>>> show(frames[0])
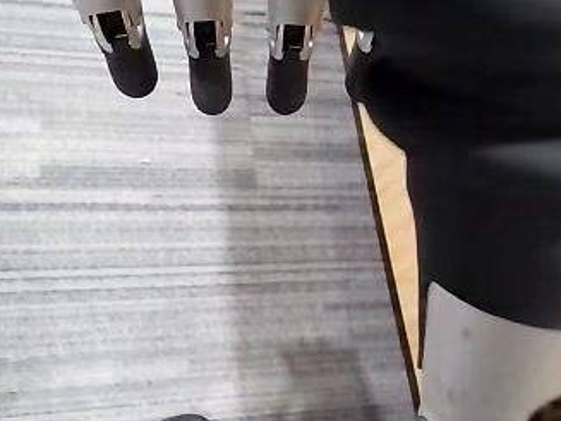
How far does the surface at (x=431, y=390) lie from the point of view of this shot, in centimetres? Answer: From where the picture was taken, the surface at (x=431, y=390) is about 8.6 cm away.
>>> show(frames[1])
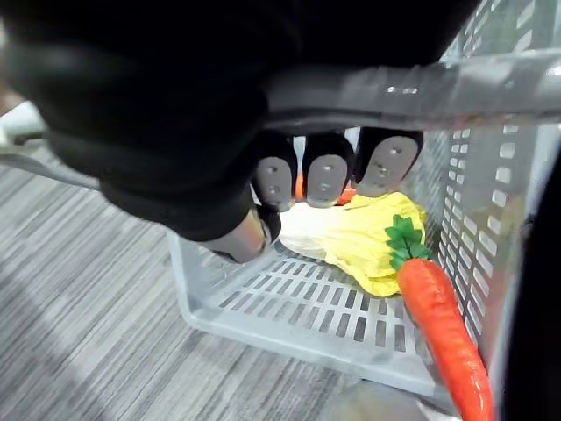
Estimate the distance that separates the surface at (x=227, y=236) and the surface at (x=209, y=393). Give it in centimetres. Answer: The real-world distance between the surface at (x=227, y=236) and the surface at (x=209, y=393) is approximately 68.5 cm.
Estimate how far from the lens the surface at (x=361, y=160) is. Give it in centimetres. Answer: The distance between the lens and the surface at (x=361, y=160) is 9.4 cm.
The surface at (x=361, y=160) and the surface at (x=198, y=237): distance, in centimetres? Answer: The distance of the surface at (x=361, y=160) from the surface at (x=198, y=237) is about 6.2 cm.
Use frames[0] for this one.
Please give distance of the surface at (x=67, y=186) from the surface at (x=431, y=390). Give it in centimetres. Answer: The 3D distance between the surface at (x=67, y=186) and the surface at (x=431, y=390) comes to 64.8 cm.
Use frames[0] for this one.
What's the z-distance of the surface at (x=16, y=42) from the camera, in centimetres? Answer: The camera is separated from the surface at (x=16, y=42) by 72.8 cm.
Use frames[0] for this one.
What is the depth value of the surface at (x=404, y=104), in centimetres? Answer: The camera sees the surface at (x=404, y=104) at a depth of 6.4 cm.
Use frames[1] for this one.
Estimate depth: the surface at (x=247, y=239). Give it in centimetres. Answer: The distance from the camera to the surface at (x=247, y=239) comes out to 9.6 cm.
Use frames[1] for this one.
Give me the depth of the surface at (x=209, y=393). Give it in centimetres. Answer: The depth of the surface at (x=209, y=393) is 62.5 cm.
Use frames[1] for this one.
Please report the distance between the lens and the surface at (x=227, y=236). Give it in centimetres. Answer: Relative to the camera, the surface at (x=227, y=236) sits at a depth of 8.8 cm.
